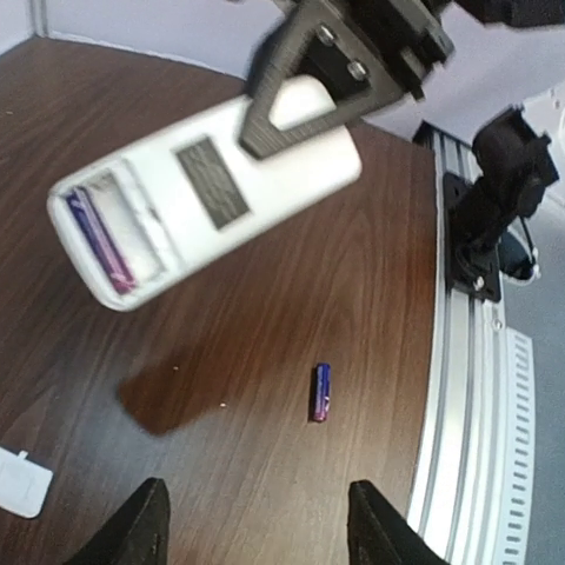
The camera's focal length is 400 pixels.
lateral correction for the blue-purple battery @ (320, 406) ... Right.
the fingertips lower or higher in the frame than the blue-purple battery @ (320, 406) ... Lower.
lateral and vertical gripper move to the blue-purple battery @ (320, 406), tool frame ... Right: 2 in, down: 4 in.
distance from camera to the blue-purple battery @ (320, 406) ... 11 in.
